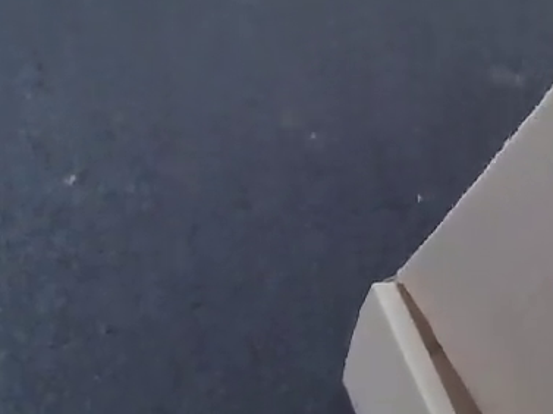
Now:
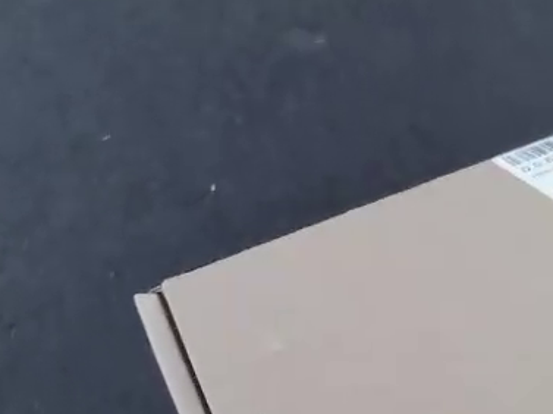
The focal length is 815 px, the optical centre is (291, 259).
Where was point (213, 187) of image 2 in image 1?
[419, 197]
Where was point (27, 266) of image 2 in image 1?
[222, 247]
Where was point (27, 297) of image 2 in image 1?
[220, 277]
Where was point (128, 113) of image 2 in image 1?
[336, 118]
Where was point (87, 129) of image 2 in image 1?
[294, 126]
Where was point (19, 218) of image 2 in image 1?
[218, 199]
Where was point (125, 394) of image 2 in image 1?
[318, 385]
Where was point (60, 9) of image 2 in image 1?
[267, 13]
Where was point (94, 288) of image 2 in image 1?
[294, 277]
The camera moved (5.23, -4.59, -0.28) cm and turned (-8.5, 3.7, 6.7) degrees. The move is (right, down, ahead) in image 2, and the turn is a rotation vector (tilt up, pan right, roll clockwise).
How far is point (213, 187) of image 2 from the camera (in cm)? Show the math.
Match in image 1: (419, 197)
Lens distortion: small
With the camera's turn undone = (419, 197) rotated by (8.5, -3.7, -6.7) degrees = (353, 62)
Disparity in x = 353 - 213 = 140 px
Pixels from centre = 353 - 291 = 62 px
Depth = (focal length * move right - pixels from centre * move ahead) / disparity = (815 * 5.23 - 62 * (-0.28)) / 140 = (4262.45 - (-17.36)) / 140 = 4279.81 / 140 = 30.6 cm
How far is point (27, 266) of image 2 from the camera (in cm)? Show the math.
Match in image 1: (222, 247)
Lens distortion: too large to triangulate
Depth ~ 28.9 cm
